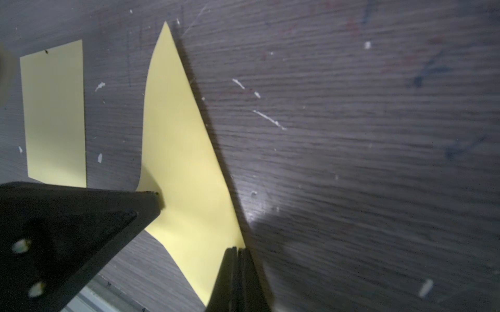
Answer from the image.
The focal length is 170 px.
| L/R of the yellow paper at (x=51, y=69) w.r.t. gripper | Left |
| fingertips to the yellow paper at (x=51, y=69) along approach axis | 14 centimetres |
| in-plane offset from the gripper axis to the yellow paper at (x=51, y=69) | 21 centimetres left / 8 centimetres up |
